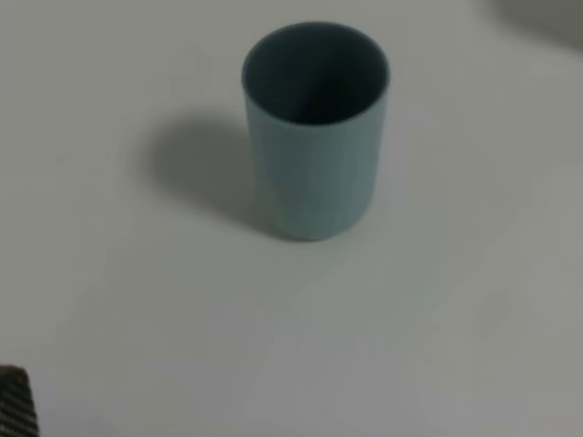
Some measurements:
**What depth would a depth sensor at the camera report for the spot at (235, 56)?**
46.4 cm

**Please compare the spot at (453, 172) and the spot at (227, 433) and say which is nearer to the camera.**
The spot at (227, 433)

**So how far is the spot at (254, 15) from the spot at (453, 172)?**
17.1 cm

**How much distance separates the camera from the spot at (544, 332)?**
35.3 cm

